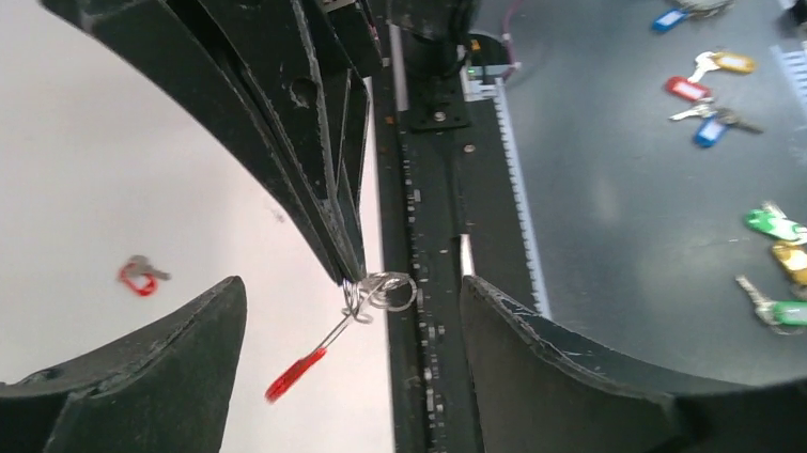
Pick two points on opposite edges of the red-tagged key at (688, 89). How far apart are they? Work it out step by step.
Actual size ≈ 4.4 cm
Edge pixels: (667, 81), (704, 96)
Size in pixels = √((704 - 667)² + (96 - 81)²) = 40 px
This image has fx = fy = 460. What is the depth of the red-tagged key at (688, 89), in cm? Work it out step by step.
Distance from the camera = focal length × actual size / size in pixels = 460 × 4.4 / 40 = 50.6 cm
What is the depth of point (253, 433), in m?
0.44
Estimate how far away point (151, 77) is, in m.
0.12
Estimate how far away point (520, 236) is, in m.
0.49
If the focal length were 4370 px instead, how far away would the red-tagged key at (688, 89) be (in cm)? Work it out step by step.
Distance from the camera = focal length × actual size / size in pixels = 4370 × 4.4 / 40 = 480.7 cm
